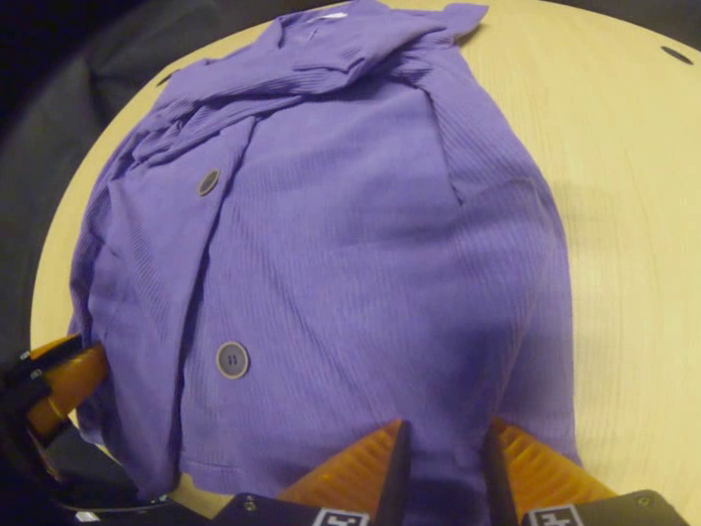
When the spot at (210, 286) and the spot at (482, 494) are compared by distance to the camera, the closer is the spot at (482, 494).
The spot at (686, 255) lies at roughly 10.2 centimetres from the camera.
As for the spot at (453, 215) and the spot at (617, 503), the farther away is the spot at (453, 215).
